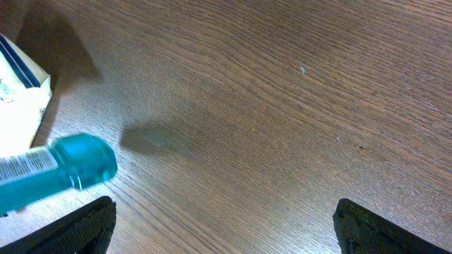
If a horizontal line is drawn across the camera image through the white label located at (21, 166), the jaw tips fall below it.
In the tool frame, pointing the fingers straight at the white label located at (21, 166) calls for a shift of 14.5 centimetres left and 2.2 centimetres down.
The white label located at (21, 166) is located 16.0 centimetres from the end effector's fingertips.
